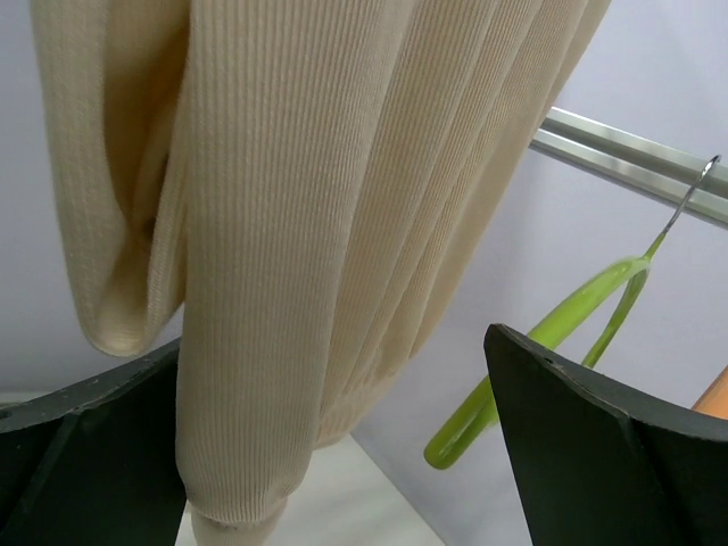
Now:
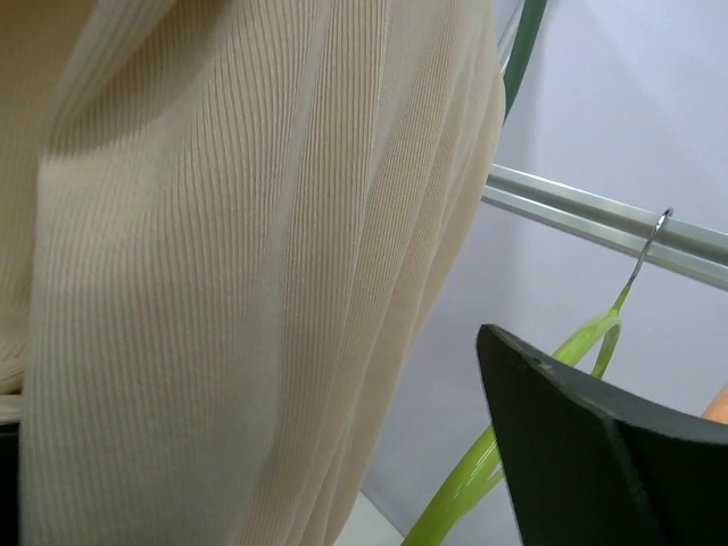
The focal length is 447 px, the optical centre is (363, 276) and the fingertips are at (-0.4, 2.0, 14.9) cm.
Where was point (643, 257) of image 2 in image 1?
[683, 204]
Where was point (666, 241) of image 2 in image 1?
[710, 188]
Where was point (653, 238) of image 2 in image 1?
[697, 184]
